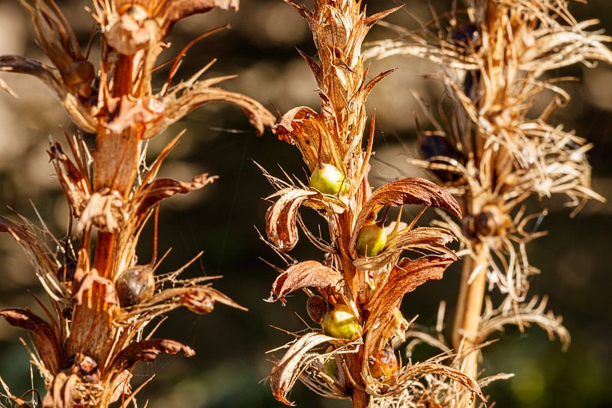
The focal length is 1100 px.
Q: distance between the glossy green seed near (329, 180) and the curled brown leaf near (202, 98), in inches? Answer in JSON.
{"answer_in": 2.4}

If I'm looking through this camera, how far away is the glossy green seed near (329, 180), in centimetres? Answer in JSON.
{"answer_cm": 43.2}

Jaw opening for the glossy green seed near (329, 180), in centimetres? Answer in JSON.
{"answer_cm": 1.6}

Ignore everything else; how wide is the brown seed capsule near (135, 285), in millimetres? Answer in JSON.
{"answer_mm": 14}

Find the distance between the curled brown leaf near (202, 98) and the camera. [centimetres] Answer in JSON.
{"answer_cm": 40.6}

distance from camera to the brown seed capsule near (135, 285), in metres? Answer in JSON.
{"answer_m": 0.403}

